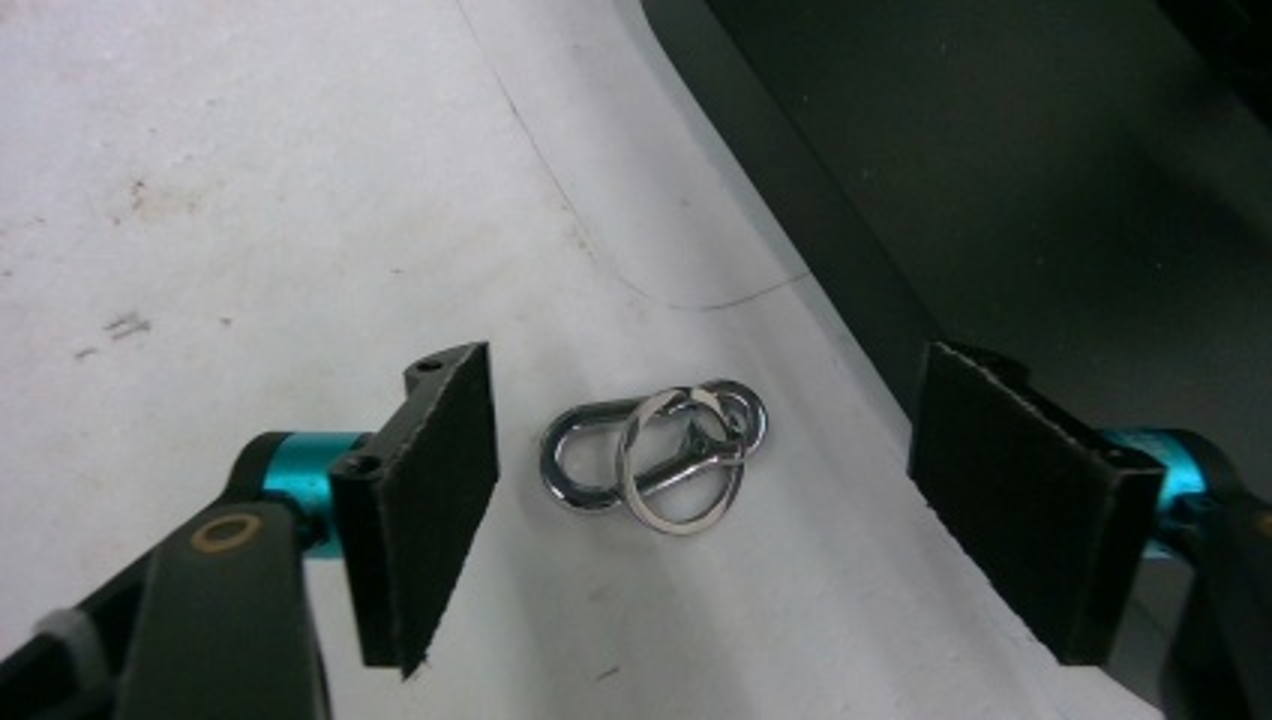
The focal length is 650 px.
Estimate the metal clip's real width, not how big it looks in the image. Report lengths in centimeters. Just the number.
2.7
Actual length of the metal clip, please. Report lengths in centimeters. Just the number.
4.4
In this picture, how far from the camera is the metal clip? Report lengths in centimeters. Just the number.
13.8
